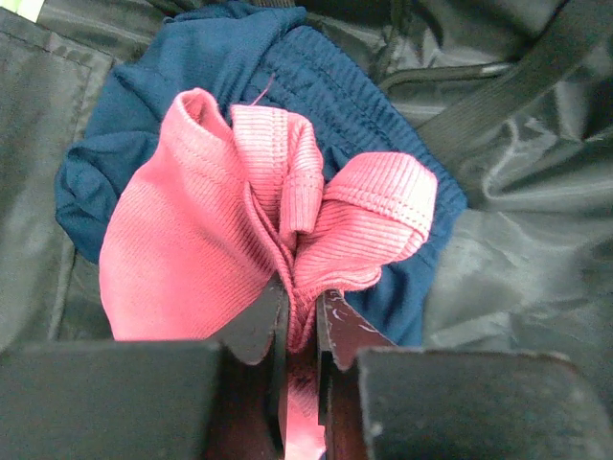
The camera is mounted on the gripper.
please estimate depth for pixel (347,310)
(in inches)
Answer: 4.0
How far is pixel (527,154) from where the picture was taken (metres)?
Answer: 0.211
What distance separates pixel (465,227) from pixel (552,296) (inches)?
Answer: 2.6
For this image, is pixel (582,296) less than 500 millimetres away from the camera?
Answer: yep
